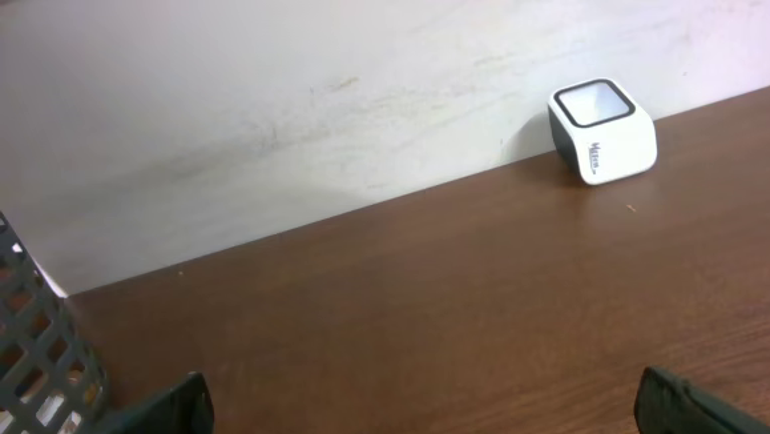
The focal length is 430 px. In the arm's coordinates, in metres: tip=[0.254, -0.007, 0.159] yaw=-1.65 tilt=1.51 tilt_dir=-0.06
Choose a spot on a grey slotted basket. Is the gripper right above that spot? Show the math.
Grey slotted basket: at (55, 392)
Where the gripper would land: below the image
Error right in the image ≈ -0.301 m
Error up in the image ≈ 0.145 m
Image right, in the arm's axes = (cos(yaw), sin(yaw)) = (cos(-1.65), sin(-1.65)) = (-0.079, -0.997)
Image up, in the arm's axes = (-sin(yaw), cos(yaw)) = (0.997, -0.079)
Move = error right * image right + error up * image up = -0.301 * (-0.079, -0.997) + 0.145 * (0.997, -0.079) = (0.168, 0.289) m
Target = tip + move = (0.254, -0.007) + (0.168, 0.289) = (0.422, 0.282) m
Distance to move = sqrt(0.168^2 + 0.289^2) = 0.334 m
Lined up (within 0.02 m)? 0.334 >= 0.02, so no
